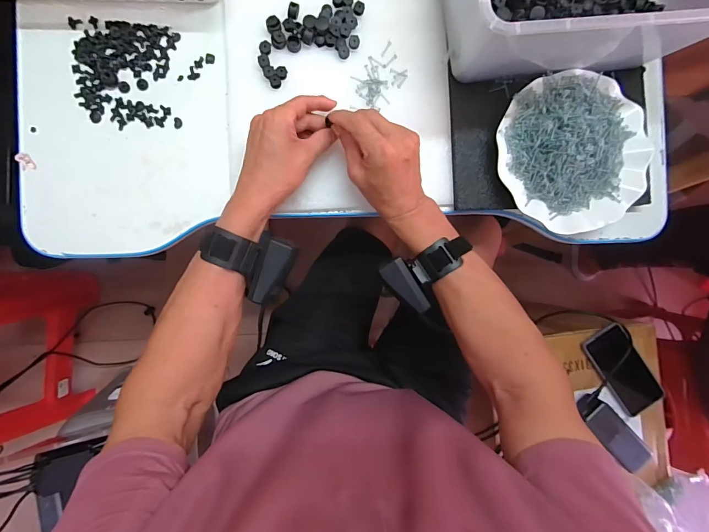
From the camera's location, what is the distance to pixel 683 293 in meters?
1.15

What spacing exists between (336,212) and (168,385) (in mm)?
255

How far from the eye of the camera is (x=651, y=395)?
682 mm

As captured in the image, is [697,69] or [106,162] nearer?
[106,162]

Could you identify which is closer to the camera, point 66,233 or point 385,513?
point 385,513

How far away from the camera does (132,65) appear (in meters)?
0.44

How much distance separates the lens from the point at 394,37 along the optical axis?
17.79 inches

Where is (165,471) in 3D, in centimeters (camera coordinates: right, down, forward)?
(-14.0, 15.2, 27.7)

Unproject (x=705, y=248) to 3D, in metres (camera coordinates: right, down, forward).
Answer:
(0.735, -0.037, 0.781)

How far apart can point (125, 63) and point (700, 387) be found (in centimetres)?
108.0

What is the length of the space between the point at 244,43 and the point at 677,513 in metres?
1.01

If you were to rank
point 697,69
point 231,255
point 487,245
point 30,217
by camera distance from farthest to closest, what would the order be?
point 697,69
point 487,245
point 30,217
point 231,255

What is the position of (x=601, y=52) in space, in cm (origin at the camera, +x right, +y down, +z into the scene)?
(28.9, -24.9, 43.7)

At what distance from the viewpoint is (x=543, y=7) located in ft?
1.40

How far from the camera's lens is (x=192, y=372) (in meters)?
0.36

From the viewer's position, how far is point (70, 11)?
0.43 m

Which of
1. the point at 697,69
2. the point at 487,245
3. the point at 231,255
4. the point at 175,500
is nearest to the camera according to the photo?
the point at 175,500

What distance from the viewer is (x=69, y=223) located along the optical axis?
1.423 feet

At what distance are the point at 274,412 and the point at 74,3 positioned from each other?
51.9 centimetres

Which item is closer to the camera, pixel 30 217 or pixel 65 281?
pixel 30 217

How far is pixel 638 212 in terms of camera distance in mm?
481

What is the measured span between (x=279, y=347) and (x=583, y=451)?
387 mm

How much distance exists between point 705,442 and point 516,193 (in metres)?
0.73
